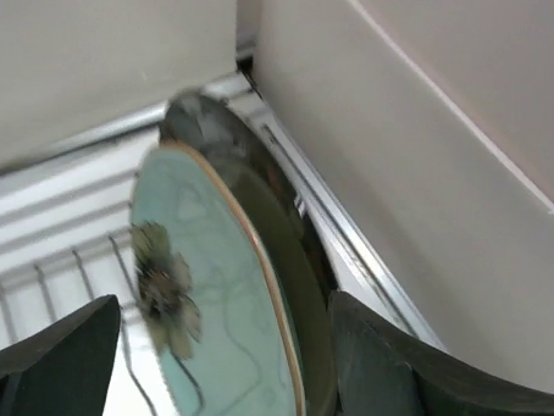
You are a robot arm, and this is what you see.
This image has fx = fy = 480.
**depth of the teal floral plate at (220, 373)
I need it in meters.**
Maybe 0.245 m.

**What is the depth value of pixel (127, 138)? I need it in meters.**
About 0.464 m.

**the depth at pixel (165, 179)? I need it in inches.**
9.6 in.

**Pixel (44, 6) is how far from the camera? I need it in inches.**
The depth is 14.0 in.

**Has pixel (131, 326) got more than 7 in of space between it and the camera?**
Yes.

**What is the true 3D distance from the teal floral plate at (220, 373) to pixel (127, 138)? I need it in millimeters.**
It comes to 291 mm.

